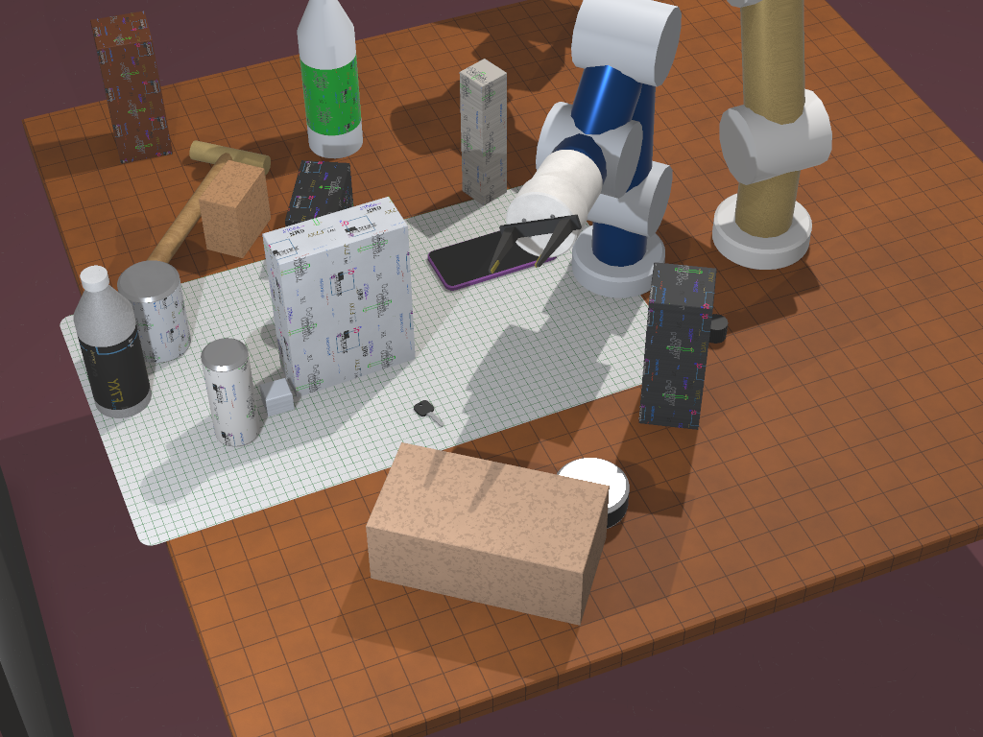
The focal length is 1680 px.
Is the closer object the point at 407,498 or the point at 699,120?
the point at 407,498

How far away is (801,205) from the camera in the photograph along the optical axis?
86.75 inches

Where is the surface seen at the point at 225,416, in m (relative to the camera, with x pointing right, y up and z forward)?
(-0.305, -0.054, 1.919)

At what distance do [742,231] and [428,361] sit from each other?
44.9 centimetres

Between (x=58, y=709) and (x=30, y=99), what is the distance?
1.81 m

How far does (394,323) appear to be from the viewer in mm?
2002

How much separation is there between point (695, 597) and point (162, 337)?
2.338 feet

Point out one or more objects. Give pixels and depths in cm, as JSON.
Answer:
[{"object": "phone", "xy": [476, 260], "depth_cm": 217.2}, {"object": "box", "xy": [131, 86], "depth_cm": 224.7}]

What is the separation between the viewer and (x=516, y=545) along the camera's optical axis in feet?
5.71

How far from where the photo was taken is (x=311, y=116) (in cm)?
229.6

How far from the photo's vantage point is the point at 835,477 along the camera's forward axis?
1.92 m

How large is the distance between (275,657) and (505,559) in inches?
10.34

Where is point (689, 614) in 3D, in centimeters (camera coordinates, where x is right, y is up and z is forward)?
(21.2, -26.3, 179.1)

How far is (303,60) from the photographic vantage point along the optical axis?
2.23m

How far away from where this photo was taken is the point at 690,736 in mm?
2540

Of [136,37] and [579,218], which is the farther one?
[136,37]

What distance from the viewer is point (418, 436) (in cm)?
197.1
